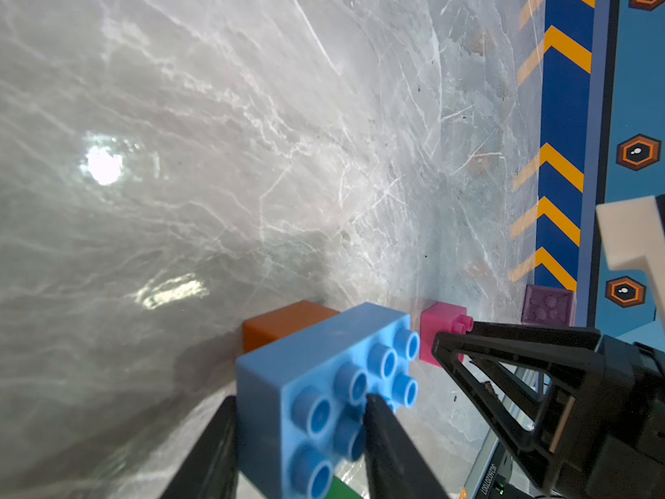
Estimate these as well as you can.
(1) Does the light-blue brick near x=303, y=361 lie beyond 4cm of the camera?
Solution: yep
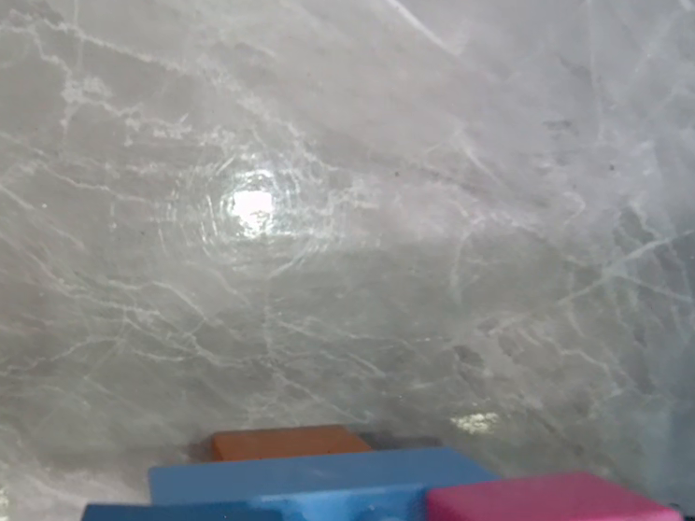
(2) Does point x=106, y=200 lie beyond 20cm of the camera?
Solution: nope
